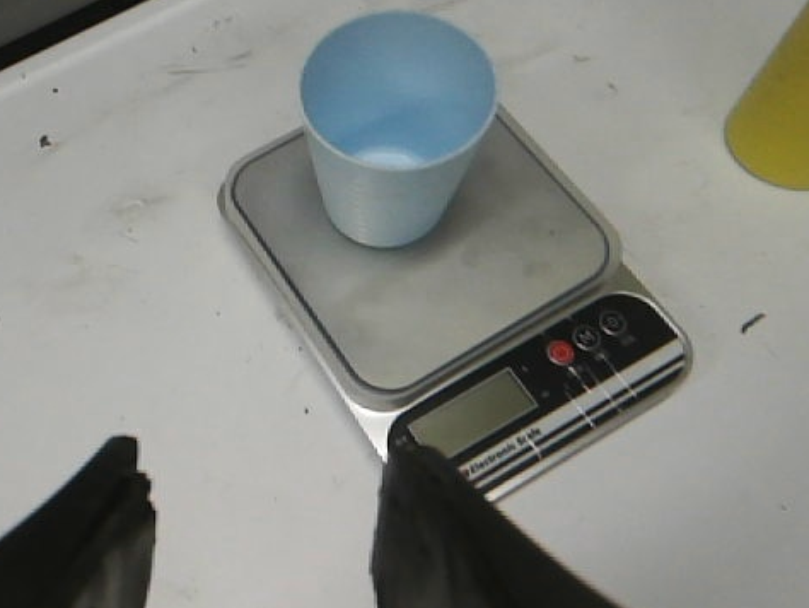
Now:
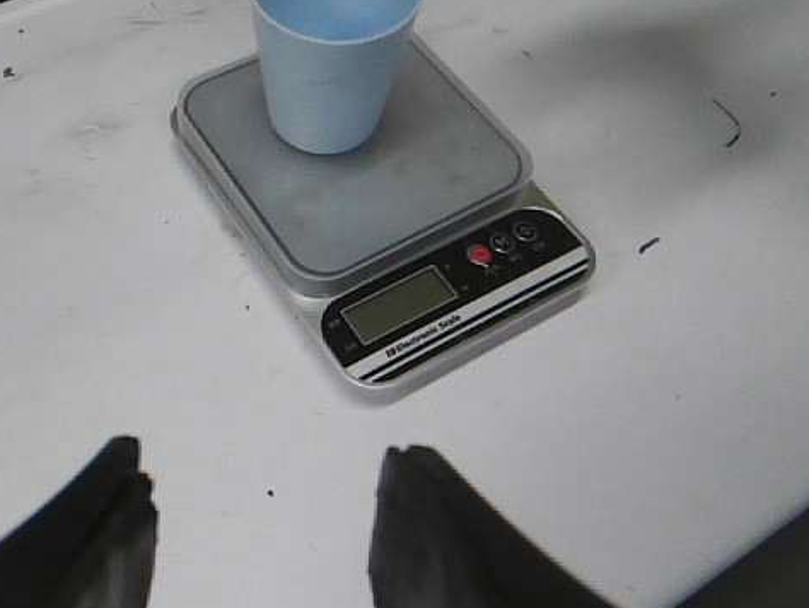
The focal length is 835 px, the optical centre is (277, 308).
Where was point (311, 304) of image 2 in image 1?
[375, 419]
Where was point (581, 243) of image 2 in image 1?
[676, 334]
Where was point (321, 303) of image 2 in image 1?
[387, 417]
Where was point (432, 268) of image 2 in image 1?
[508, 371]
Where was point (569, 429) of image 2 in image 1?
[664, 553]
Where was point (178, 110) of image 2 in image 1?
[225, 192]
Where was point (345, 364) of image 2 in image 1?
hidden
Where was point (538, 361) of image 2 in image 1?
[628, 470]
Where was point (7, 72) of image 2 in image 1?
[43, 141]
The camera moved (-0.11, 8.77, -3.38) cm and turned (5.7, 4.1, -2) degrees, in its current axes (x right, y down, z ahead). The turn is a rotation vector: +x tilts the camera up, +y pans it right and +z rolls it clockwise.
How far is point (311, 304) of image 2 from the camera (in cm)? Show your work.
Same point in image 1: (375, 419)
Lens distortion: small
Corrected for the turn = (375, 419) rotated by (-5.7, -4.1, 2) degrees = (311, 506)
Disparity in y = 506 - 304 = 202 px
Pixels from centre = 506 - 308 = 198 px
Depth = (focal length · move down - pixels from centre · move ahead) / disparity = (835 · 8.77 - 198 · (-3.38)) / 202 = (7322.95 - (-669.24)) / 202 = 7992.19 / 202 = 39.6 cm
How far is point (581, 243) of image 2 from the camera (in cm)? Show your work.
Same point in image 1: (676, 334)
Lens distortion: small
Corrected for the turn = (676, 334) rotated by (-5.7, -4.1, 2) degrees = (605, 428)
Disparity in y = 428 - 243 = 185 px
Pixels from centre = 428 - 308 = 120 px
Depth = (focal length · move down - pixels from centre · move ahead) / disparity = (835 · 8.77 - 120 · (-3.38)) / 185 = (7322.95 - (-405.6)) / 185 = 7728.55 / 185 = 41.8 cm
